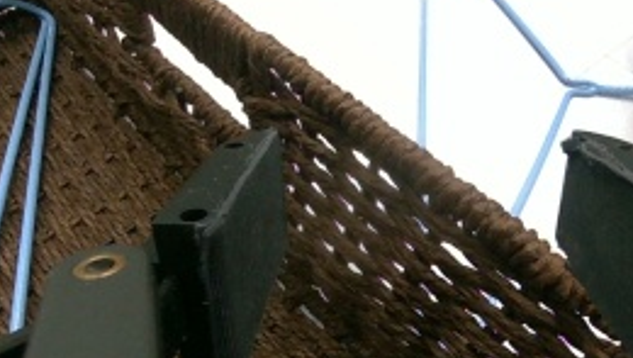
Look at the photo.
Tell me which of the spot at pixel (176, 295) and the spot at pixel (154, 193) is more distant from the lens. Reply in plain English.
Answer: The more distant is the spot at pixel (154, 193).
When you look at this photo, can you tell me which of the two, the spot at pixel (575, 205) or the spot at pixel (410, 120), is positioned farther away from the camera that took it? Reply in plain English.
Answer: The spot at pixel (410, 120) is the farther one.
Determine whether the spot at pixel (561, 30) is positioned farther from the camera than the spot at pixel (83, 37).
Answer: Yes
